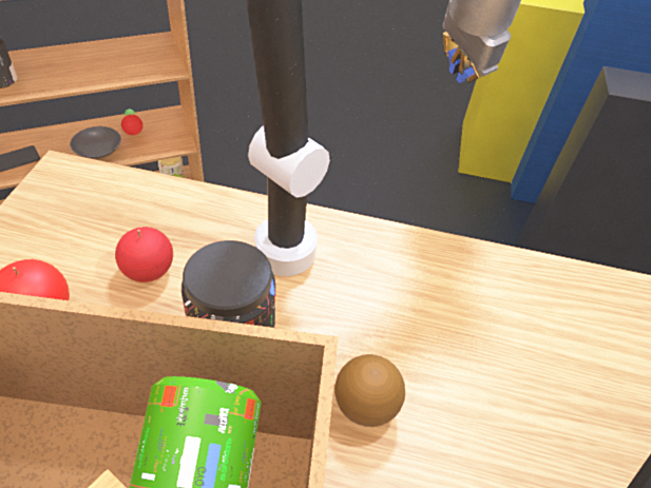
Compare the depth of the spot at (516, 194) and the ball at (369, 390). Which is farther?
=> the spot at (516, 194)
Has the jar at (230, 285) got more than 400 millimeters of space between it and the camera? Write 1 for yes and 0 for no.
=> 1
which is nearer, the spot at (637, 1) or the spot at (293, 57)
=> The spot at (293, 57) is closer.
